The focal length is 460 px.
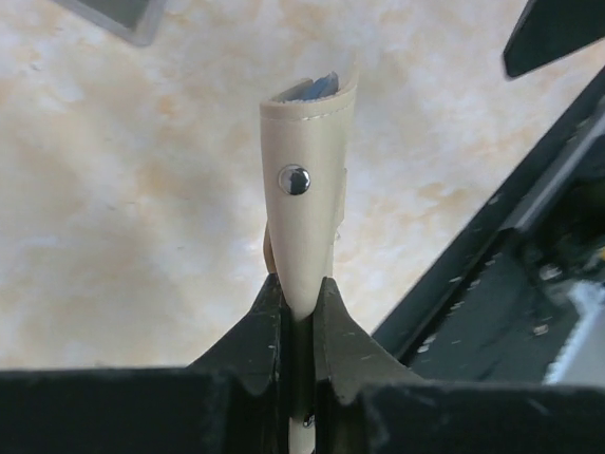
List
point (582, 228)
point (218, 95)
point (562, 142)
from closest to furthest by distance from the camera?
point (218, 95), point (582, 228), point (562, 142)

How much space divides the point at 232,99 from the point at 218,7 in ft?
0.21

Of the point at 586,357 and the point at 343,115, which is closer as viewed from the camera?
the point at 343,115

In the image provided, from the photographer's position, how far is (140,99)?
27.9 centimetres

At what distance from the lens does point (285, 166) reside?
0.324 ft

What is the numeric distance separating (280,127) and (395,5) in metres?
0.34

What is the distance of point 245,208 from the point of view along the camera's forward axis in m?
0.30

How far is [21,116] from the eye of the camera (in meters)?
0.25

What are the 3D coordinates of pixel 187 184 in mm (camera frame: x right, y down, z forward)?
(-72, -27, 285)

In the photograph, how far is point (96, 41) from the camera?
0.889ft

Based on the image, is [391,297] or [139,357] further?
[391,297]

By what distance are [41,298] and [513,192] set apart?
388 mm

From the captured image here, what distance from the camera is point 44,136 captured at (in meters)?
0.25

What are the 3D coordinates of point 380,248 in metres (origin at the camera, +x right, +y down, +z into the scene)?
(0.058, 0.016, 0.343)

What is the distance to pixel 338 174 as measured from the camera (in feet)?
0.35

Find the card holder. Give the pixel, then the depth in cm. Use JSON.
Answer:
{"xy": [306, 188], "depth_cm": 10.0}

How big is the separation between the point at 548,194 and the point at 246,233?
0.30 m

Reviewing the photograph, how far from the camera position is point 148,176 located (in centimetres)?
27.5
